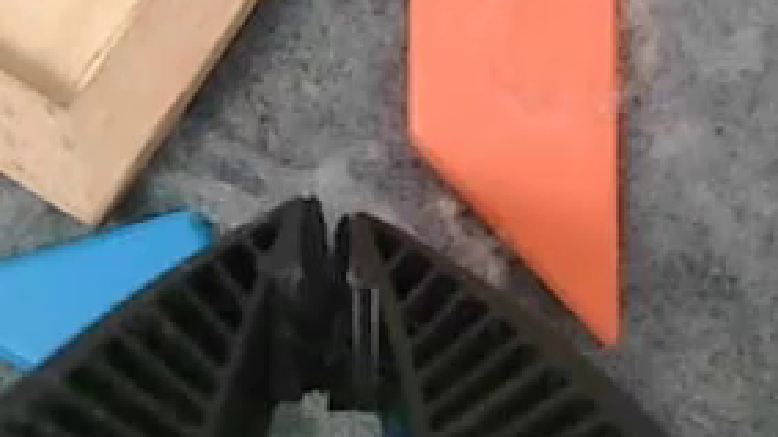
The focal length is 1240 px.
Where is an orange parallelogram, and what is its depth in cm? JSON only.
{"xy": [512, 34], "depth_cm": 14.9}
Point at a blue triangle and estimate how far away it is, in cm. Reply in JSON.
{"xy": [78, 292], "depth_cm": 13.9}
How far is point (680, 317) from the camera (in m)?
0.157
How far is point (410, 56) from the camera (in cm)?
14.9
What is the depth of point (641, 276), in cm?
15.7
